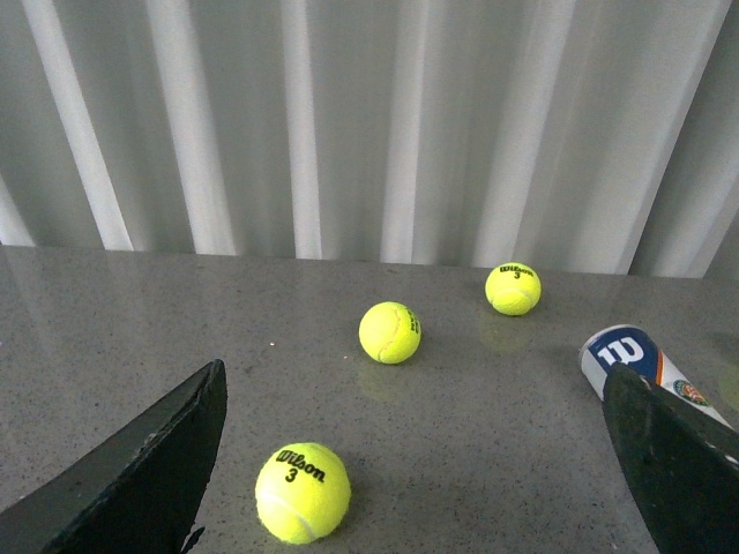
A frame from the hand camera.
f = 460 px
* **the ball forward distance from tips along the gripper's pointing direction (millimetres):** 121
* **left/right shift for the ball (millimetres; count right as positive):** -54
